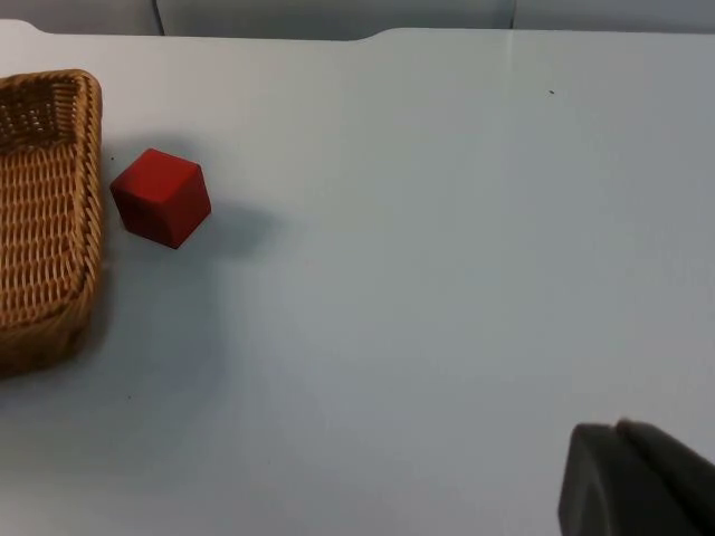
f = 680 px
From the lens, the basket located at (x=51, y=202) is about 21.6 inches away.
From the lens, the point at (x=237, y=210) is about 22.0 inches away.
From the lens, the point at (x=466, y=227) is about 21.3 inches away.
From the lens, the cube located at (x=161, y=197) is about 19.8 inches away.
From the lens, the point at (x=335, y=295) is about 19.6 inches away.
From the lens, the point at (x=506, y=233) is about 21.0 inches away.
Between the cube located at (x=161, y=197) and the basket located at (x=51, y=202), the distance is 4.3 inches.
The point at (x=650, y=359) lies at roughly 17.8 inches from the camera.
